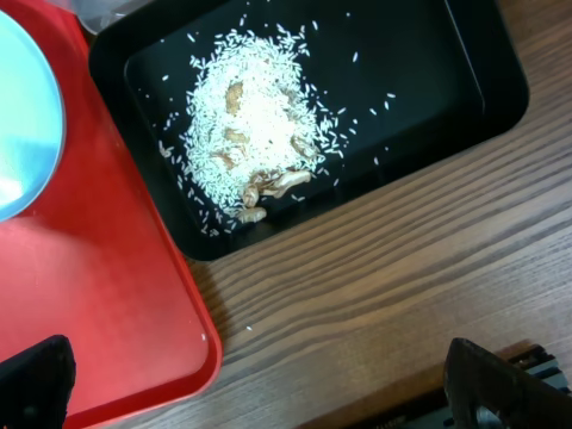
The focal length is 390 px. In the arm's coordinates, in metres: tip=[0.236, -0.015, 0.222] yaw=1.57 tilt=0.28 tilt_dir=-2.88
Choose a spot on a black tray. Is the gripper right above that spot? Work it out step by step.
Black tray: at (433, 43)
Spot straight below the gripper: (280, 215)
Error right in the image ≈ 0.112 m
Error up in the image ≈ 0.131 m
Image right, in the arm's axes = (cos(yaw), sin(yaw)) = (cos(1.57), sin(1.57)) = (0.001, 1.000)
Image up, in the arm's axes = (-sin(yaw), cos(yaw)) = (-1.000, 0.001)
Move = error right × image right + error up × image up = 0.112 × (0.001, 1.000) + 0.131 × (-1.000, 0.001) = (-0.131, 0.112) m
Target = tip + move = (0.236, -0.015) + (-0.131, 0.112) = (0.105, 0.097) m
Distance to move = √((-0.131)² + 0.112²) = 0.172 m
Lined up (within 0.02 m)? 0.172 ≥ 0.02, so no
